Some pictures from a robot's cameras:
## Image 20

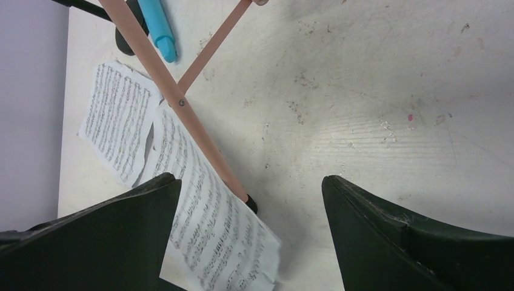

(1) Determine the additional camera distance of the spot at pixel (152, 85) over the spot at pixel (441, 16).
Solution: About 24.6 centimeters further away.
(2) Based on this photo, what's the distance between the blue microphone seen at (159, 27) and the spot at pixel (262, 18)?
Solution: approx 18.5 centimeters
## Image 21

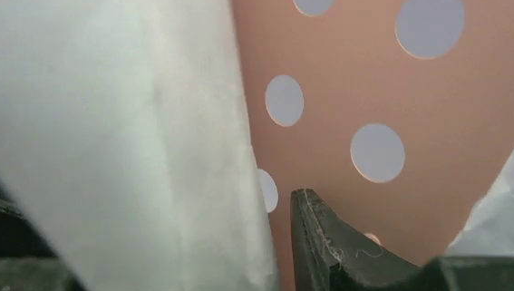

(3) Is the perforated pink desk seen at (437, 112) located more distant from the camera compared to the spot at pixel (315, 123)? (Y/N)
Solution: N.
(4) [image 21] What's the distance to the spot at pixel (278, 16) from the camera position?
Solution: Approximately 15.0 centimeters.
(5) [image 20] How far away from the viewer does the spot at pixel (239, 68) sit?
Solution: Looks like 33.2 centimeters.
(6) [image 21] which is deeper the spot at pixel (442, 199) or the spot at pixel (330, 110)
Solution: The spot at pixel (330, 110) is further.
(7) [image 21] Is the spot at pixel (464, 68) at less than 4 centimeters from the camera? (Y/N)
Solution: N.
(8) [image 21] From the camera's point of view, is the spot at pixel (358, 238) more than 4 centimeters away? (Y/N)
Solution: Y.
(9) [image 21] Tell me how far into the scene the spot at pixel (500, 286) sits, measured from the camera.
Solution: I'd say 3.2 centimeters.
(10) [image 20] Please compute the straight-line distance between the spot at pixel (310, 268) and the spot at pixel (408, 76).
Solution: Close to 19.6 centimeters.
